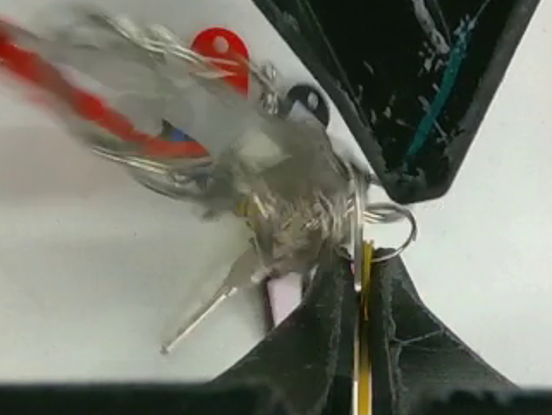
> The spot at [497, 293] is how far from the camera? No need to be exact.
34 cm
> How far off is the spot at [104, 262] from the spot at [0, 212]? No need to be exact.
3 cm
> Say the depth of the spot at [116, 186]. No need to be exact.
23 cm
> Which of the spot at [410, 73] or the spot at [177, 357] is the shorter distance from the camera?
the spot at [410, 73]
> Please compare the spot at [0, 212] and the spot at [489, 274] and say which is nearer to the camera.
the spot at [0, 212]
